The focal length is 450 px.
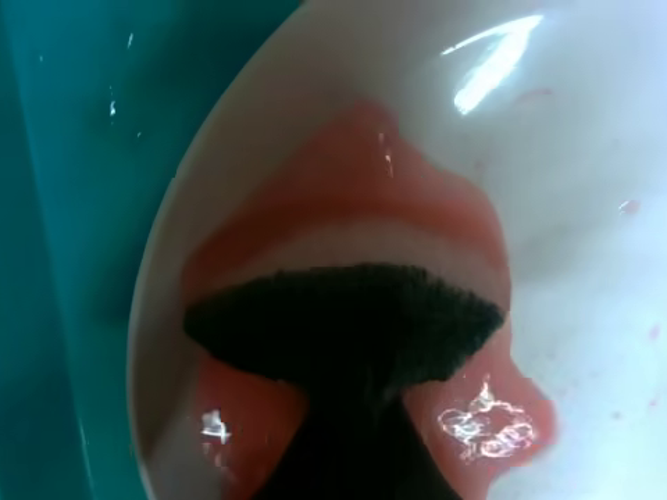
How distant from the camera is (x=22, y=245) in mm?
94

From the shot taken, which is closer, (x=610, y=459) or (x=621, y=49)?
(x=621, y=49)

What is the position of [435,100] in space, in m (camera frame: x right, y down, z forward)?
(0.018, -0.027, 0.080)

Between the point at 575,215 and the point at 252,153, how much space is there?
63mm

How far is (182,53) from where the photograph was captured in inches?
3.21

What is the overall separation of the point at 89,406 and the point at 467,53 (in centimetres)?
11.1

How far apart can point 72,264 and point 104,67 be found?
41 millimetres

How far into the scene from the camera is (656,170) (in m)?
0.082

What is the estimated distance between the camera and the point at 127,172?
0.293ft

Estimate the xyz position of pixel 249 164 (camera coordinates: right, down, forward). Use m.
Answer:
(-0.016, -0.016, 0.085)

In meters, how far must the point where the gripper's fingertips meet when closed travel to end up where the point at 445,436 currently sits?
0.022

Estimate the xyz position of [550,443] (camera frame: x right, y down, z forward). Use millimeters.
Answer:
(49, 44, 99)

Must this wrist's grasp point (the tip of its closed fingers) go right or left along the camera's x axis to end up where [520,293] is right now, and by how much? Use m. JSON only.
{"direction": "right", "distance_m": 0.034}

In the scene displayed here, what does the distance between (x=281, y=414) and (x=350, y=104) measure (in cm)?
6.3

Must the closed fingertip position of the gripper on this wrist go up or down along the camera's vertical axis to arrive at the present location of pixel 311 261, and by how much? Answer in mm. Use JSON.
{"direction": "up", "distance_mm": 32}

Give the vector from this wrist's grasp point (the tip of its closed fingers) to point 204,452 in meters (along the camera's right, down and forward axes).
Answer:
(-0.033, 0.011, 0.007)

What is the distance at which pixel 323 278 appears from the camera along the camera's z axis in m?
0.087

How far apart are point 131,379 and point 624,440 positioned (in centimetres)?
11.2

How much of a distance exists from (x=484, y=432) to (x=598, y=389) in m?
0.027

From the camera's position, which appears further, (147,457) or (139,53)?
(147,457)

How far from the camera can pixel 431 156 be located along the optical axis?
0.083 m

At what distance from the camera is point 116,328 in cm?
10.0

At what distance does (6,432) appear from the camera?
10.0 cm

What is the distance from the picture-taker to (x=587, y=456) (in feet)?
0.328
